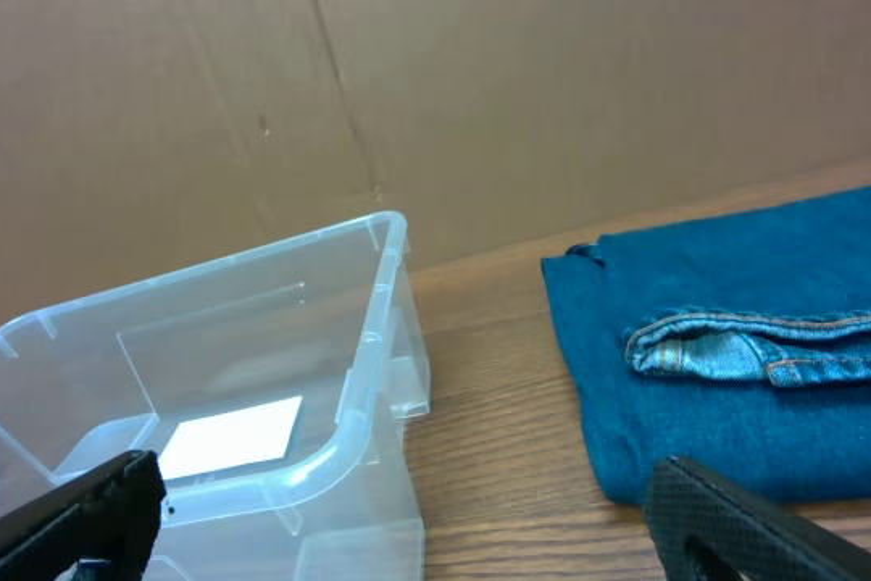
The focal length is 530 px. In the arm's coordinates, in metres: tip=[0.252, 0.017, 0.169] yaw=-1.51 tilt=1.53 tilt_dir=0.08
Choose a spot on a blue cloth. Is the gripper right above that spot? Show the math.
Blue cloth: pixel (739, 320)
Spot straight below the gripper: below the picture
Offset right in the picture ~ 0.150 m
Offset up in the picture ~ 0.174 m
Picture right, in the arm's axes = (cos(yaw), sin(yaw)) = (cos(-1.51), sin(-1.51)) = (0.061, -0.998)
Picture up, in the arm's axes = (-sin(yaw), cos(yaw)) = (0.998, 0.061)
Move = offset right * picture right + offset up * picture up = 0.150 * (0.061, -0.998) + 0.174 * (0.998, 0.061) = (0.183, -0.139) m
Target = tip + move = (0.252, 0.017) + (0.183, -0.139) = (0.435, -0.122) m
Length of the move = sqrt(0.183**2 + (-0.139)**2) = 0.230 m
Lined up (within 0.02 m)? 0.230 >= 0.02, so no
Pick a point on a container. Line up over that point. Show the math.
Container: pixel (241, 365)
Spot straight below the gripper: below the picture
Offset right in the picture ~ -0.207 m
Offset up in the picture ~ 0.326 m
Picture right, in the arm's axes = (cos(yaw), sin(yaw)) = (cos(-1.51), sin(-1.51)) = (0.061, -0.998)
Picture up, in the arm's axes = (-sin(yaw), cos(yaw)) = (0.998, 0.061)
Move = offset right * picture right + offset up * picture up = -0.207 * (0.061, -0.998) + 0.326 * (0.998, 0.061) = (0.313, 0.226) m
Target = tip + move = (0.252, 0.017) + (0.313, 0.226) = (0.565, 0.243) m
Length of the move = sqrt(0.313**2 + 0.226**2) = 0.386 m
Lined up already (within 0.02 m)? 0.386 >= 0.02, so no
